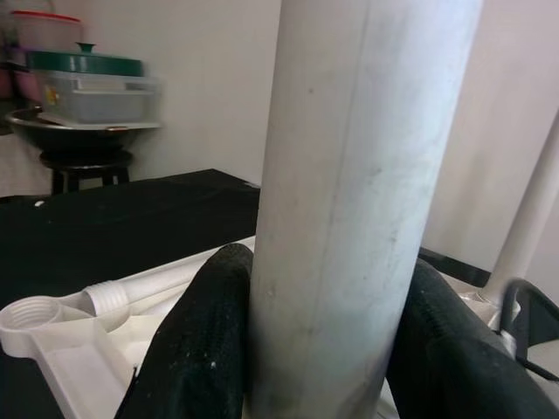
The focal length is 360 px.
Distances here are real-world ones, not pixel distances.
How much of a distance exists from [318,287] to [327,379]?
0.063 feet

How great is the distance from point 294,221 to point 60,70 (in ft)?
3.11

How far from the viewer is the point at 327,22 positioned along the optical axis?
0.05 meters

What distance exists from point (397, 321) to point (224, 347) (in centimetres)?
3.3

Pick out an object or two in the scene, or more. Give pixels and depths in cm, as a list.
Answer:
- leg (357, 191): 5.6 cm
- open threaded socket (31, 314): 32.2 cm

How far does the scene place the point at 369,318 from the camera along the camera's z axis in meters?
0.06

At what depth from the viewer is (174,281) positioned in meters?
0.40

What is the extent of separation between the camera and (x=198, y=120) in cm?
87.7

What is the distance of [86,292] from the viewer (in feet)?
1.15

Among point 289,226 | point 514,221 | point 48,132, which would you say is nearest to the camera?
point 289,226

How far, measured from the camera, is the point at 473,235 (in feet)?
2.15

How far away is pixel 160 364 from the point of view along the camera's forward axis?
58 mm

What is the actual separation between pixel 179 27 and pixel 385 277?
0.93m

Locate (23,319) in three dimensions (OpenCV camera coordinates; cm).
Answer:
(-22.9, 9.7, 31.7)

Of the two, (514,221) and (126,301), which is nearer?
(126,301)

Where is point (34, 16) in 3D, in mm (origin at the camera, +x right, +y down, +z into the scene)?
(-612, -488, 886)

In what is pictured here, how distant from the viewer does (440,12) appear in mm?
51

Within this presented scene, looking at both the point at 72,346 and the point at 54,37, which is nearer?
the point at 72,346
